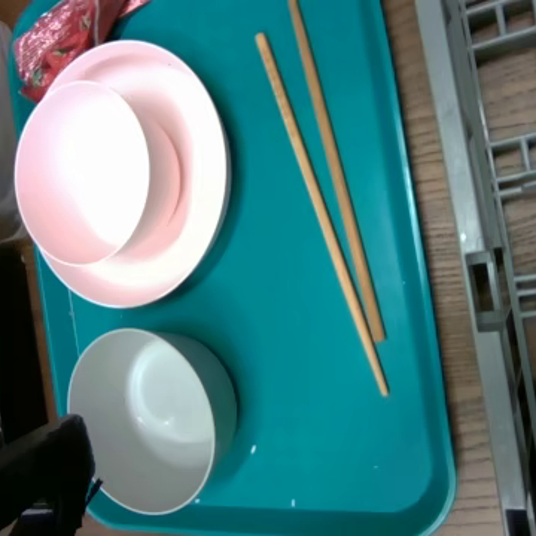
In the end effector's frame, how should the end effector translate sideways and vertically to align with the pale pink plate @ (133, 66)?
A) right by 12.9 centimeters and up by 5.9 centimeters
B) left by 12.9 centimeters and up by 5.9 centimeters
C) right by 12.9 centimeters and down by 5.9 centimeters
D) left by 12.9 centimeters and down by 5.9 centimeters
B) left by 12.9 centimeters and up by 5.9 centimeters
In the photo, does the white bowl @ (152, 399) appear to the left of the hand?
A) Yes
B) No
A) Yes
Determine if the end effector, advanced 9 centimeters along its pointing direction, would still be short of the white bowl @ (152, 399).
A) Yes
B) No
A) Yes
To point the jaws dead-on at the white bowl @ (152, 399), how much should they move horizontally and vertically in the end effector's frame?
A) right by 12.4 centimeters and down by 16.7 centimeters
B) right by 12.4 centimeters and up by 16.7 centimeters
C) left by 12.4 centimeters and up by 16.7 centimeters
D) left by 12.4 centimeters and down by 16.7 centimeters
D) left by 12.4 centimeters and down by 16.7 centimeters
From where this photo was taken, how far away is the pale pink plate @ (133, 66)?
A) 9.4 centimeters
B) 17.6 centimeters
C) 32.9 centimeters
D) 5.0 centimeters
C) 32.9 centimeters
